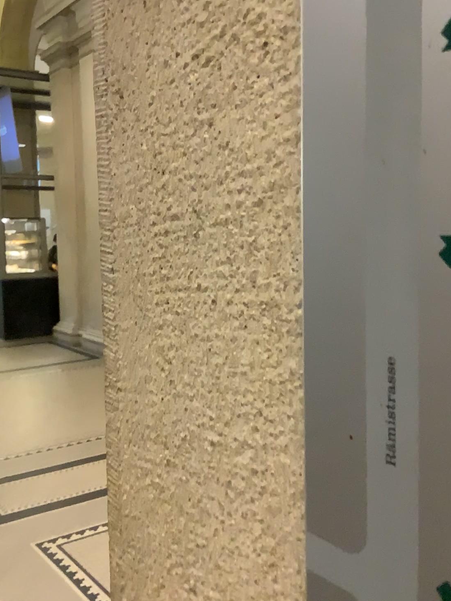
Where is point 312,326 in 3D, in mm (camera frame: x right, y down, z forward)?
(35, 10, 265)

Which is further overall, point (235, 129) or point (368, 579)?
point (235, 129)

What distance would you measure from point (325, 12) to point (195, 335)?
6.9 inches

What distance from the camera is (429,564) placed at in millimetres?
223

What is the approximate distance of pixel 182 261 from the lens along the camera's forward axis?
1.16 feet

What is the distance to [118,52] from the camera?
39 centimetres

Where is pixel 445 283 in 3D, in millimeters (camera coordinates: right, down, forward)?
(69, -5, 208)

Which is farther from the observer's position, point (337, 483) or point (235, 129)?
point (235, 129)

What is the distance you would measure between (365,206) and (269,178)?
7cm

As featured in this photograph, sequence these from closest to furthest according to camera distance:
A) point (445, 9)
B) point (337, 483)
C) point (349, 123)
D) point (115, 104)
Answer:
point (445, 9) < point (349, 123) < point (337, 483) < point (115, 104)

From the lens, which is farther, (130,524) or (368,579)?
(130,524)

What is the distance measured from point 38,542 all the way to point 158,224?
3.52 meters

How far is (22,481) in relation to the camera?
4.25m

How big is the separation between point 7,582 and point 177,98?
10.7 feet

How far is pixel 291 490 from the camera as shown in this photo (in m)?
0.30

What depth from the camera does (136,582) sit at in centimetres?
44

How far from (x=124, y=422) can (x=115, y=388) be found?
0.07ft

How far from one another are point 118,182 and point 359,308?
0.22 metres

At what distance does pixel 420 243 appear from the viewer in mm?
214

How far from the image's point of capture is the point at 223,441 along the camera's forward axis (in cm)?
34

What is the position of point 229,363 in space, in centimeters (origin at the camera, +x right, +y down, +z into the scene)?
(0, 3, 33)

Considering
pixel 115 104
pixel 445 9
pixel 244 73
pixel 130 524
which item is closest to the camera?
pixel 445 9

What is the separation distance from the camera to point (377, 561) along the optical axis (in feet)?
0.79
